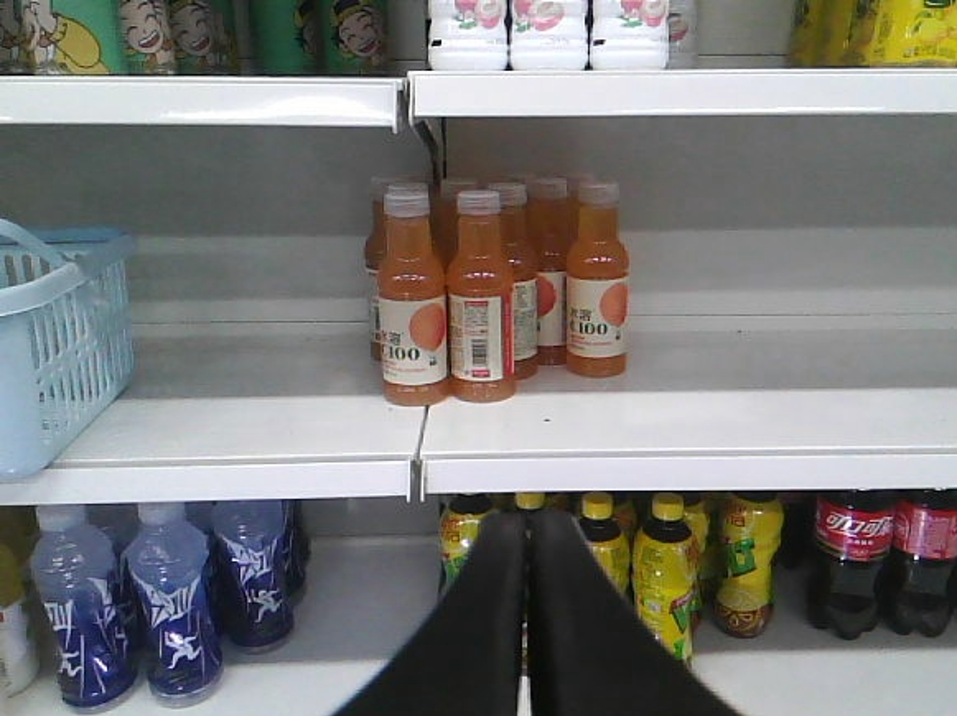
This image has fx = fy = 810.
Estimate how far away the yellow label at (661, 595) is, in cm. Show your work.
Actual size ≈ 5.8 cm
Edges: (634, 595), (693, 597)
Size in pixels = √((693 - 634)² + (597 - 595)²) = 59 px
Distance = focal length · actual size / size in pixels = 810 · 5.8 / 59 = 79.6 cm
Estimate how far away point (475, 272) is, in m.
0.753
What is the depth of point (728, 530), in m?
0.878
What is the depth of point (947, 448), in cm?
69.3
